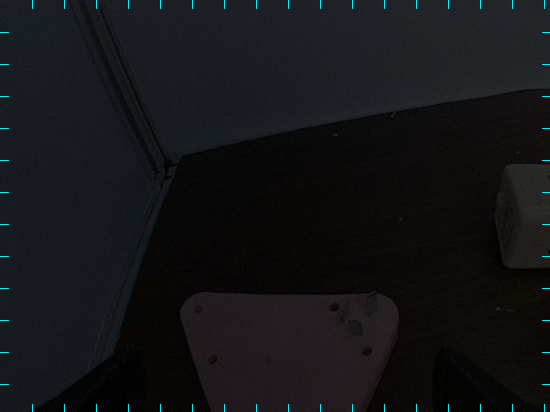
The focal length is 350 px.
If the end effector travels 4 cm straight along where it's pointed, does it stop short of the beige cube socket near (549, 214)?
yep
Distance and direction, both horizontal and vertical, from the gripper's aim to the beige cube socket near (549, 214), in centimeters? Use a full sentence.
For the TCP to aim directly at the beige cube socket near (549, 214), the required in-plane correction is 15.8 cm to the right and 0.4 cm up.
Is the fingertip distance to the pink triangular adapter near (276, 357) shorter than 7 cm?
nope
